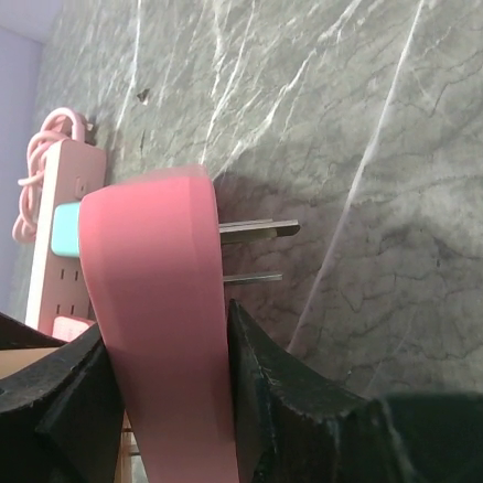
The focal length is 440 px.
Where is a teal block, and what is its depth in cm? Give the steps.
Location: (66, 227)
Edges: (64, 256), (65, 204)
Size in the image = √((65 - 64)² + (256 - 204)²) = 52 px
Real size ≈ 3.9 cm
Depth = focal length × real size / size in the image = 440 × 3.9 / 52 = 33.0 cm
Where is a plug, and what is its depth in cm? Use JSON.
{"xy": [162, 331], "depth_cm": 10.1}
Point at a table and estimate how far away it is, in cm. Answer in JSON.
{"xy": [362, 132], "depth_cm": 14.5}
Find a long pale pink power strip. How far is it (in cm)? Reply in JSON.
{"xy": [70, 189], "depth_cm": 34.7}
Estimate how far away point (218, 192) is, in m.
0.215
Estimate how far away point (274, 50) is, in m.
0.191
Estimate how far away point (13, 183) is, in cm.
78.2
